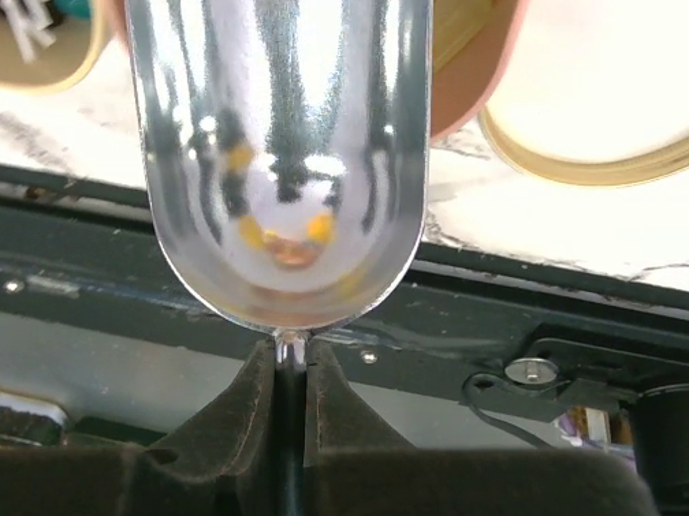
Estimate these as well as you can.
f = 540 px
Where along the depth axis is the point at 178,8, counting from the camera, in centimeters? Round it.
10 cm.

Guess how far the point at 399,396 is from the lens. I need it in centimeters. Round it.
39 cm.

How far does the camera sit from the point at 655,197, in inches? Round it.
8 in.

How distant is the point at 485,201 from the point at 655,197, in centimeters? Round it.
6 cm.

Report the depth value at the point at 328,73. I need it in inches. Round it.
4 in.

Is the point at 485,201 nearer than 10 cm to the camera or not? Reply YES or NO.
NO.

